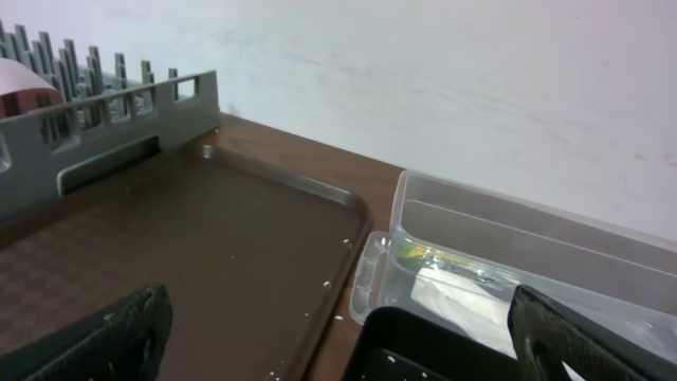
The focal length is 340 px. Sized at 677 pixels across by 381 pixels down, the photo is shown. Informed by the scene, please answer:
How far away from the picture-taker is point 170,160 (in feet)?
1.56

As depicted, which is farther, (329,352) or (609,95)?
(609,95)

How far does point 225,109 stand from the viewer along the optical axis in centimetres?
67.5

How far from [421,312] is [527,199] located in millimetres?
374

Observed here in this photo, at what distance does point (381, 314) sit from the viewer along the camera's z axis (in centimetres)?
27.1

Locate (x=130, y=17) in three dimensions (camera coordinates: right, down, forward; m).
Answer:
(-0.396, -0.332, 0.658)

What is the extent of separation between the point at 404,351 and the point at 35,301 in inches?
11.51

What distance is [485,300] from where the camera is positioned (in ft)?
1.01

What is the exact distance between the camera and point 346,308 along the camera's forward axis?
1.037 feet

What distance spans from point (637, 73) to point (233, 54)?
0.62 meters

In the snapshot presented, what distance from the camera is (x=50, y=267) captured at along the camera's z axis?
290 mm

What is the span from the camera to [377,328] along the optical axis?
27.5 cm

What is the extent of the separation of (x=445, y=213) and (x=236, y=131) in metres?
0.41

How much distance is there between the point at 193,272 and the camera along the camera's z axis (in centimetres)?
31.6

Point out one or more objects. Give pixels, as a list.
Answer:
- clear tub (508, 243)

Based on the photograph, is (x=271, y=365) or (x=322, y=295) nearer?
(x=271, y=365)

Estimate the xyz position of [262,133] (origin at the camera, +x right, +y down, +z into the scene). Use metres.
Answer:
(-0.131, -0.100, 0.621)

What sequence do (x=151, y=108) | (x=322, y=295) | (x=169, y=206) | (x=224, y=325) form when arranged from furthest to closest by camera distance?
(x=151, y=108) > (x=169, y=206) > (x=322, y=295) > (x=224, y=325)
